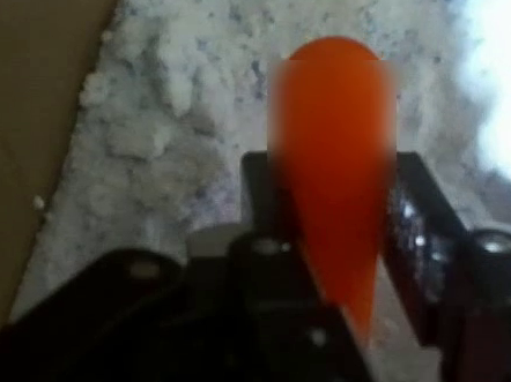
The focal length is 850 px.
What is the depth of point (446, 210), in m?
0.142
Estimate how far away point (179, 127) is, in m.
0.182
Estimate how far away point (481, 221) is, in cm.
18.7
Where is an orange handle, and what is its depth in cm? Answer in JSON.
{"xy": [334, 90], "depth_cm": 15.3}
